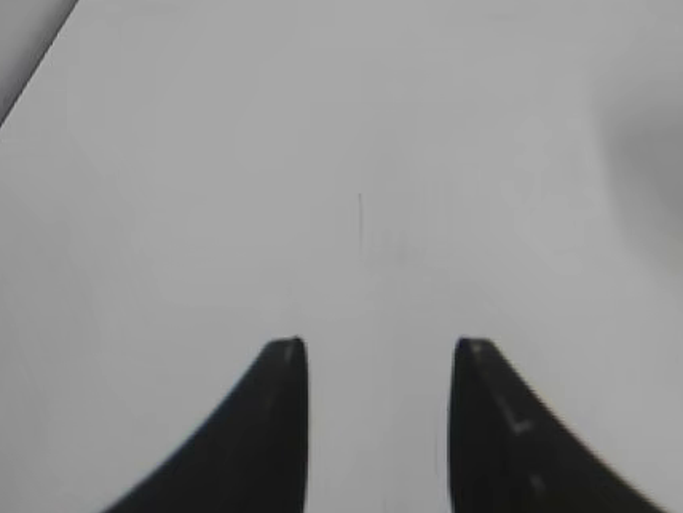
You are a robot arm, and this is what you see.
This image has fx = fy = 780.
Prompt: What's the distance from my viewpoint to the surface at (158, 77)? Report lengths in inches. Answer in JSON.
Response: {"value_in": 22.1}

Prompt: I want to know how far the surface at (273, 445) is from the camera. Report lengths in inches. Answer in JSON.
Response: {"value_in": 3.5}

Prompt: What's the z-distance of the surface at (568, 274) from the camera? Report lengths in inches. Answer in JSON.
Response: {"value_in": 17.8}

